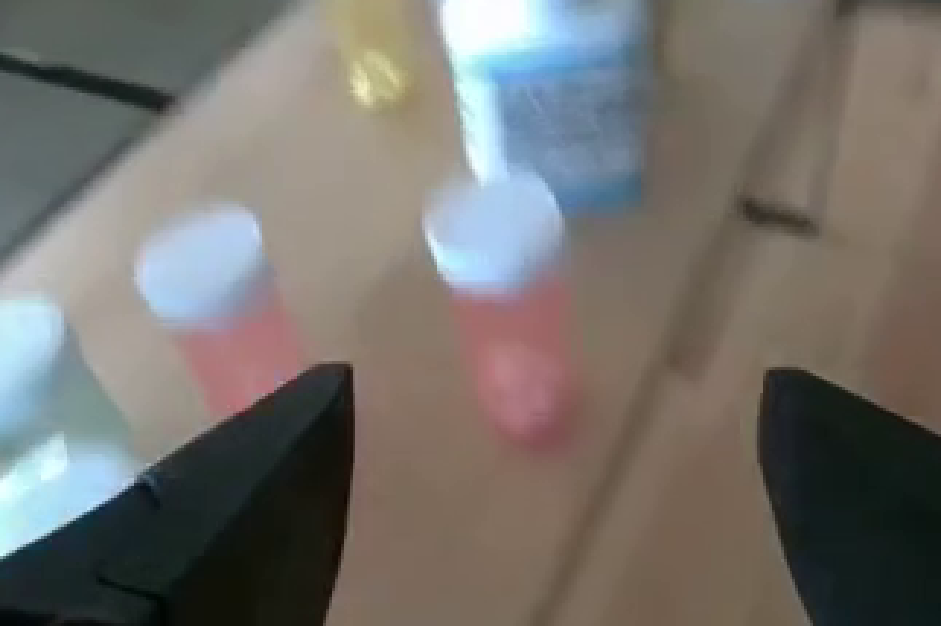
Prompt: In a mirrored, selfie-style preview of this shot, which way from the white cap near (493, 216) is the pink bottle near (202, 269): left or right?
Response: right

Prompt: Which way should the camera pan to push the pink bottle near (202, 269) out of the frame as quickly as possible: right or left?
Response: right

